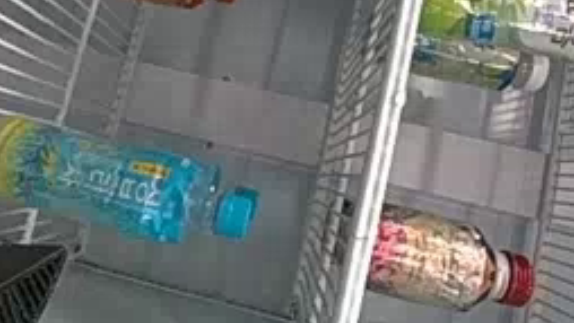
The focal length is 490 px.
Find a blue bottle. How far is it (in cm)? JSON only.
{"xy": [145, 193], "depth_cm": 34.0}
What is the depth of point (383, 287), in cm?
34.9
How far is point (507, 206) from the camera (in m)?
0.61
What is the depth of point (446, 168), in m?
0.63
